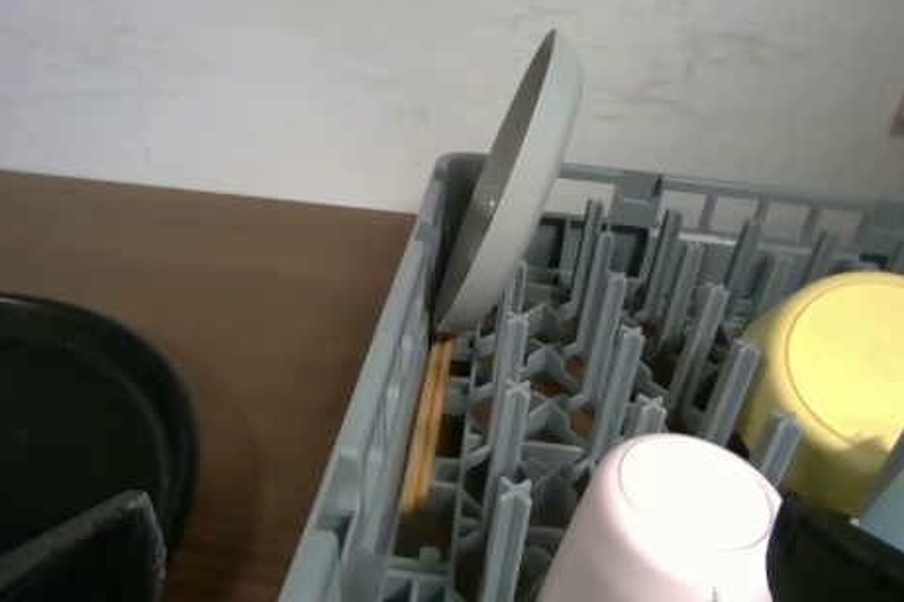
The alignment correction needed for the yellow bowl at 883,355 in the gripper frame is 19 centimetres right and 7 centimetres down.
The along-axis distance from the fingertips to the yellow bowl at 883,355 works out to 18 centimetres.
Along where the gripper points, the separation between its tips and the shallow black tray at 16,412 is 21 centimetres.
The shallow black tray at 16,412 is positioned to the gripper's left.
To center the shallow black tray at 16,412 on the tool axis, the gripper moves 24 centimetres left and 13 centimetres down.
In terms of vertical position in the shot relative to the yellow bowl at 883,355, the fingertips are further down.
